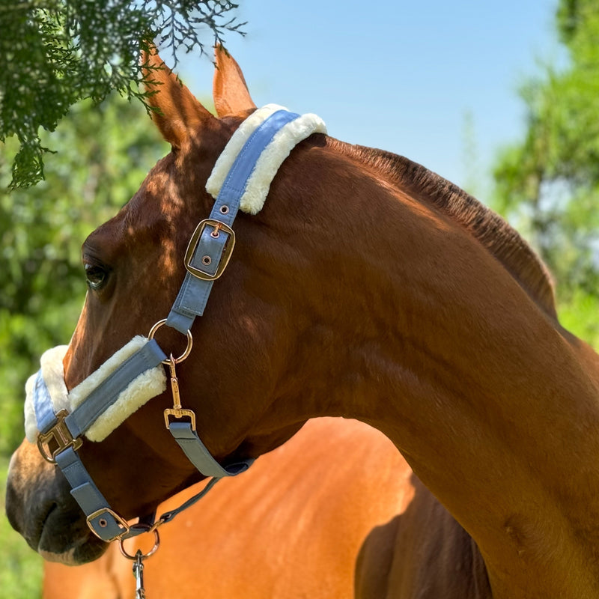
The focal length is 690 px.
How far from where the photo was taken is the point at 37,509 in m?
1.63

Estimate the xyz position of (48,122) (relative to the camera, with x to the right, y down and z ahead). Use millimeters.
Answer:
(-429, -302, 1174)

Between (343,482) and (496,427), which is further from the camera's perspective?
(343,482)

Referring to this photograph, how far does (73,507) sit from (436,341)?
0.93m

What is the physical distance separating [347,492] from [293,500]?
304mm

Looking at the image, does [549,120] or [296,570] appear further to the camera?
[549,120]

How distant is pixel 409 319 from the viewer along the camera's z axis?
4.57 ft

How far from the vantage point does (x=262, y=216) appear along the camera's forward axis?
142cm

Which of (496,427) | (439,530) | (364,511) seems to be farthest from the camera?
(364,511)

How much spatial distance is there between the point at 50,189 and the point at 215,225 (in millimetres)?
7095

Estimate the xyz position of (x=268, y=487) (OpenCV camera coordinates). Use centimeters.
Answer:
(-12, 72, 263)

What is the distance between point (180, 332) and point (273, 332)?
0.19 metres

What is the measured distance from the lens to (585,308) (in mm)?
7207

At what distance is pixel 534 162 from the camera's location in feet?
35.1

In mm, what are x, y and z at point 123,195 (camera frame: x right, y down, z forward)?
(-2073, -1219, 8078)

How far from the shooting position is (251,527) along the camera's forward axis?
2.51 m

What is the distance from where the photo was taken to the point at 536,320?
1.42 m

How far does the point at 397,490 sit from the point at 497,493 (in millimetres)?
666

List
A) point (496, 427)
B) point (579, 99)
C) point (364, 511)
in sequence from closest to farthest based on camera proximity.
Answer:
point (496, 427), point (364, 511), point (579, 99)

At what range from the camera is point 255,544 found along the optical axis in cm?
243

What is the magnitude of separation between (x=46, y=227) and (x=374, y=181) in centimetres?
717

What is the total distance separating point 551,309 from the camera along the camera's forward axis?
1583mm
